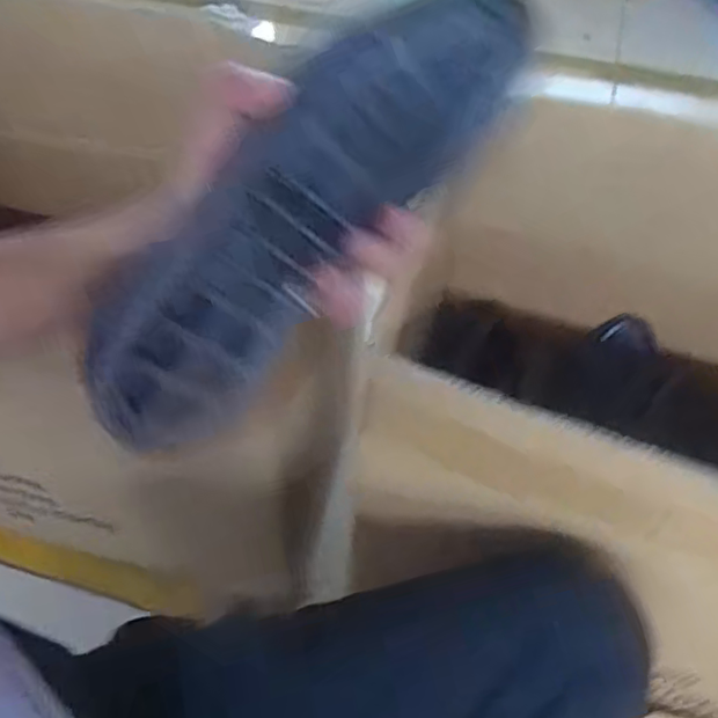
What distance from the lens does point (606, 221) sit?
2.468ft

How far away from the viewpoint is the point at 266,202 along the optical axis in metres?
0.295

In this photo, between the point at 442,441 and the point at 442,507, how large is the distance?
0.088 m

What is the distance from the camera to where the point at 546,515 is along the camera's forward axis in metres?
0.478

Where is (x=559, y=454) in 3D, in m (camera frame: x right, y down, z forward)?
(0.123, 0.058, 0.424)

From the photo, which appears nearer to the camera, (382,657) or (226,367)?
(226,367)

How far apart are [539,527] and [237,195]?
32.8 centimetres

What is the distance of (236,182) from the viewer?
28.8 centimetres

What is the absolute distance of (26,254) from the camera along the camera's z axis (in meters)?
0.359

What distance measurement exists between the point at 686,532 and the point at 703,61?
2.029 m

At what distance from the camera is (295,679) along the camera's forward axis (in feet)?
1.456

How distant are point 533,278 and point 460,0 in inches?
21.71

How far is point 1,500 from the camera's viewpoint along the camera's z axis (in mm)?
742

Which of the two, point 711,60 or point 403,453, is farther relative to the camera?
point 711,60

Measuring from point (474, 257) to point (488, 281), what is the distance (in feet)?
0.130

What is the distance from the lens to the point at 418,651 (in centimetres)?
45.2

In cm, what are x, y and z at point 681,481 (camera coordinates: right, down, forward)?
(18.8, 7.1, 40.2)

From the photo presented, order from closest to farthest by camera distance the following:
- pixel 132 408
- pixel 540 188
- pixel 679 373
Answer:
pixel 132 408, pixel 540 188, pixel 679 373

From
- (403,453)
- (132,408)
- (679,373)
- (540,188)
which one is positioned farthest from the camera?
(679,373)

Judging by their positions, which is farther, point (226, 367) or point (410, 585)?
point (410, 585)

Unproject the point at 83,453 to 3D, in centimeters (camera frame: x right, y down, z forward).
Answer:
(-25.0, 8.6, 63.8)

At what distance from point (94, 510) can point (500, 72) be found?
0.598 m

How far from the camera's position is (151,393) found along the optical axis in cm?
30.3
